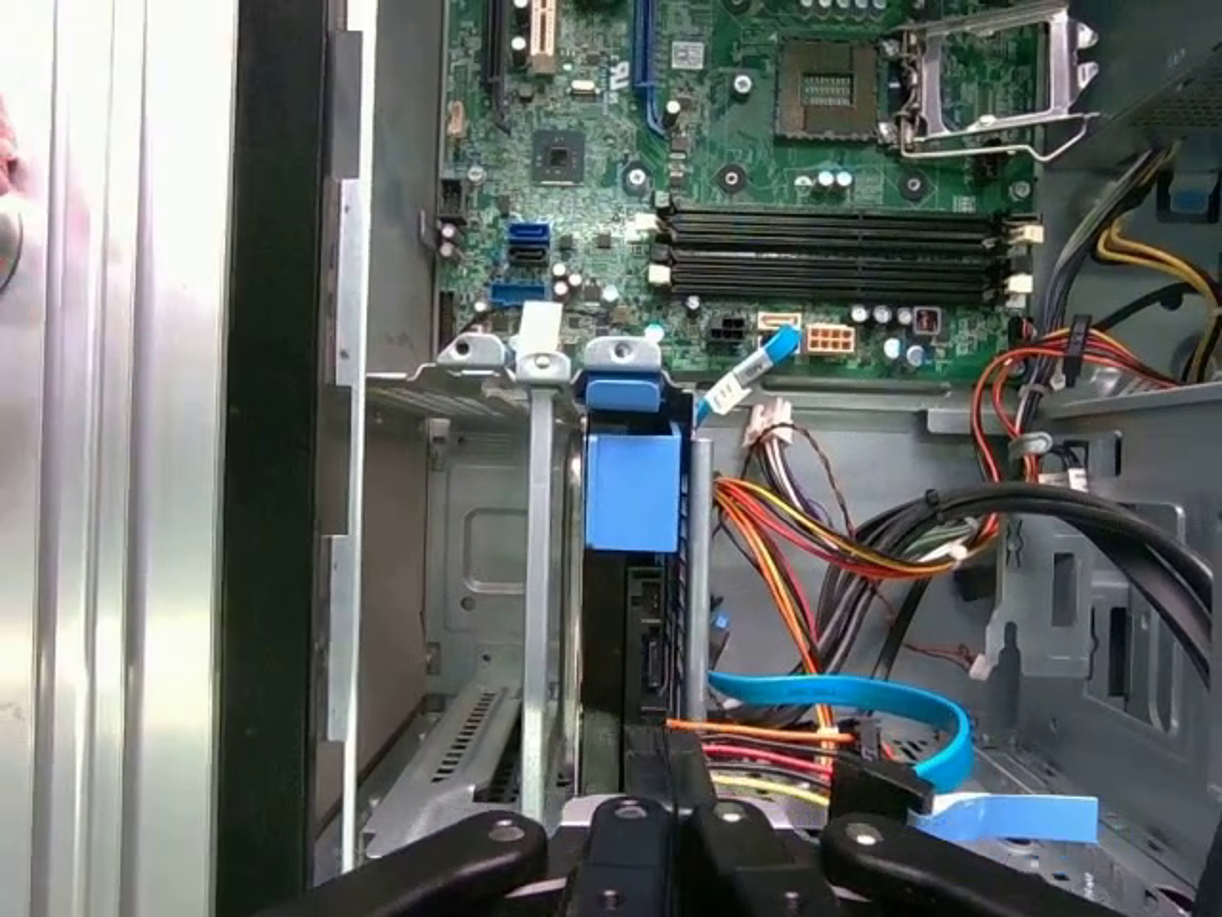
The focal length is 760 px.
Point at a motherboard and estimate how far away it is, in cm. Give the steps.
Pixel: (680, 170)
Edges: (440, 191), (1033, 191)
Span in the image = 1033 - 440 = 593 px
Real span ≈ 24.4 cm
Distance from the camera = focal length · real span / span in the image = 760 · 24.4 / 593 = 31.3 cm
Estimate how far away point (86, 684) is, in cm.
33.3
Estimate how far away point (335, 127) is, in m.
0.160
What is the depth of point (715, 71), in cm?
31.2
